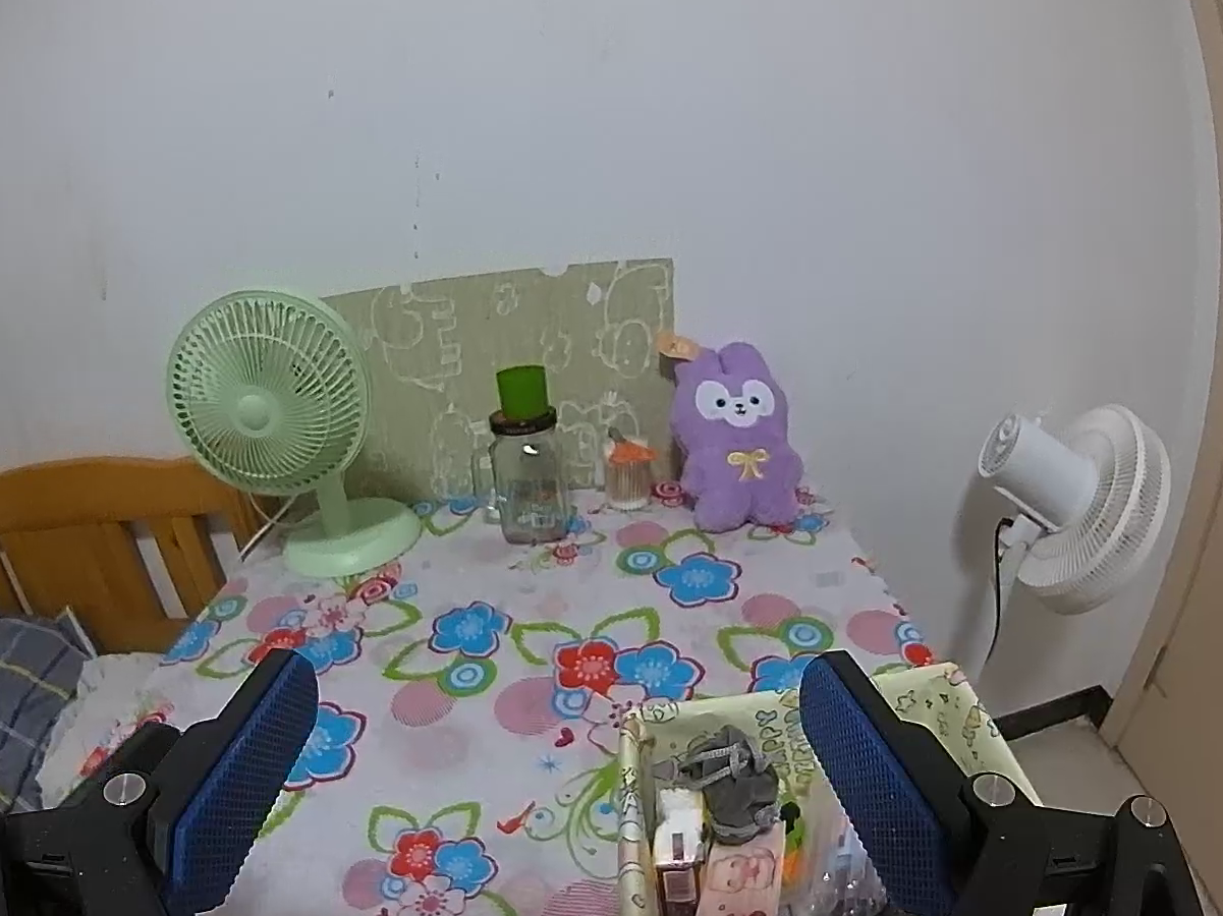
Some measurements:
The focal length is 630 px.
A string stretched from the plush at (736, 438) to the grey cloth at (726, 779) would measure 0.450 meters.
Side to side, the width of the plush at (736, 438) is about 0.123 meters.
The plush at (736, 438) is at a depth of 0.652 meters.
